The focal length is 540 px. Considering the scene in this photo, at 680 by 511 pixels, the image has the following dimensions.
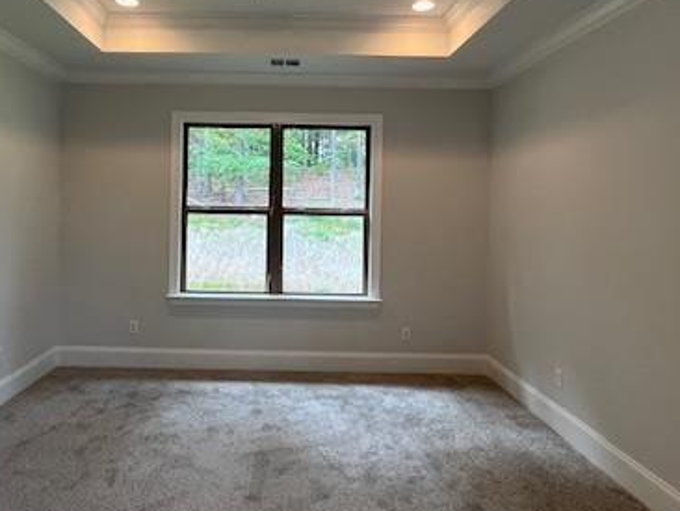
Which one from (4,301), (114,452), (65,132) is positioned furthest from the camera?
(65,132)

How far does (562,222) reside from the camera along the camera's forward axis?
354cm

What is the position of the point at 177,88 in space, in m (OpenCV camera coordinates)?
(-1.38, -1.41, 4.32)

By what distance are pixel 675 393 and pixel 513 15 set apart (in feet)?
6.84

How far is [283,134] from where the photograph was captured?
456cm

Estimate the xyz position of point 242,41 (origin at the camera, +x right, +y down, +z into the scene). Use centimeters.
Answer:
(-71, -154, 372)

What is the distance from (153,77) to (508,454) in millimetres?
3708

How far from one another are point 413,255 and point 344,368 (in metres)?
1.11

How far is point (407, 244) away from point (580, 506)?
7.65 feet

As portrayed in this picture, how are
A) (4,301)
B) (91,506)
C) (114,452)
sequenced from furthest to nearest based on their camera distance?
1. (4,301)
2. (114,452)
3. (91,506)

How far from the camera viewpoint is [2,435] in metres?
3.06

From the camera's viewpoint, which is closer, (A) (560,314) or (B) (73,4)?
(B) (73,4)

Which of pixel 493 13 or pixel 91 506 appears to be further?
pixel 493 13

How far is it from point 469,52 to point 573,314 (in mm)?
1877

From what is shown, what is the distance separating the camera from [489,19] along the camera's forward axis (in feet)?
10.5

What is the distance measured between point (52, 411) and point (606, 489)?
3.22 meters

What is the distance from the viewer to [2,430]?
3134 millimetres

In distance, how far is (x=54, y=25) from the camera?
3.07 m

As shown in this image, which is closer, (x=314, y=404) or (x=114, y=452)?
(x=114, y=452)

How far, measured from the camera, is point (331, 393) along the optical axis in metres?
4.13

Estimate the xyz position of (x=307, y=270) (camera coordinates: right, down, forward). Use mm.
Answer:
(-306, 111, 4694)

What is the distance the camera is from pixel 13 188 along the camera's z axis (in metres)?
3.55

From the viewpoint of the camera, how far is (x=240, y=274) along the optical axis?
4633 mm
